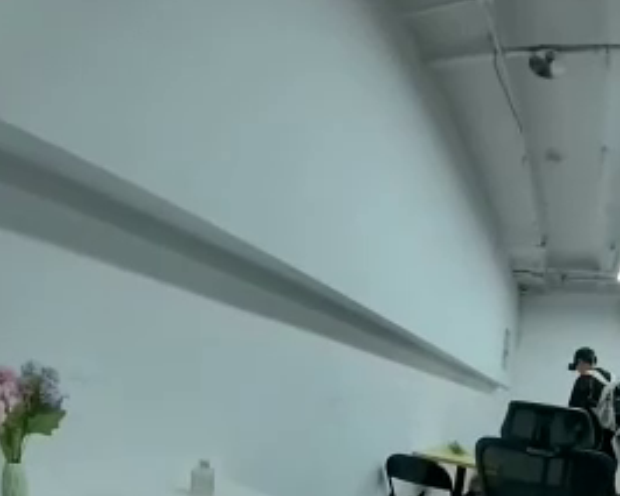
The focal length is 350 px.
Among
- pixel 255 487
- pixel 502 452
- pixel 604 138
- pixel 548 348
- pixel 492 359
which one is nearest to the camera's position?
pixel 502 452

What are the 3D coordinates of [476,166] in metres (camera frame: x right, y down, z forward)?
(1.368, -0.789, 2.991)

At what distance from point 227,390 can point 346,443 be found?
76.5 centimetres

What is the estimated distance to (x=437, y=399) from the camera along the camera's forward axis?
247.2 cm

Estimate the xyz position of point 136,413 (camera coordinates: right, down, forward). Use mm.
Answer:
(-519, 414, 965)

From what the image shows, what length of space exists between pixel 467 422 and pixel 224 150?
322.8cm

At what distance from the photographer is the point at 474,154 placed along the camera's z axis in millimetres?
2901

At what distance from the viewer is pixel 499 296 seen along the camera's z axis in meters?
3.570

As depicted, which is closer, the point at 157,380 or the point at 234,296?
the point at 157,380

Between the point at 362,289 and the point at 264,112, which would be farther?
the point at 362,289

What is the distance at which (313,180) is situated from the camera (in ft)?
4.647

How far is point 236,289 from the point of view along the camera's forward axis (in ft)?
4.309

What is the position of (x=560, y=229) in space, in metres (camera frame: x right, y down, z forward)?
(2.653, -0.400, 3.371)

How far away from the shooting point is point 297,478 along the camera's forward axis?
4.352 ft

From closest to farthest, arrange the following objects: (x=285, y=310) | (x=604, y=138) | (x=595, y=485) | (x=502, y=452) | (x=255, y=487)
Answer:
(x=595, y=485), (x=502, y=452), (x=255, y=487), (x=285, y=310), (x=604, y=138)

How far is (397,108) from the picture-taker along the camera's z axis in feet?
6.400

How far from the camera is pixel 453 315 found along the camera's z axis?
2.409 m

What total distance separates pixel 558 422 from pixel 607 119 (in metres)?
2.425

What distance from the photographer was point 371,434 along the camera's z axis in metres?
1.776

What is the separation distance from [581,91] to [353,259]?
2069 millimetres

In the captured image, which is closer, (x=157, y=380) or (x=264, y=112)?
(x=157, y=380)

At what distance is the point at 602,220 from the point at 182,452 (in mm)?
4019

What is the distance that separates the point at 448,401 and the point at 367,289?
1.754 m
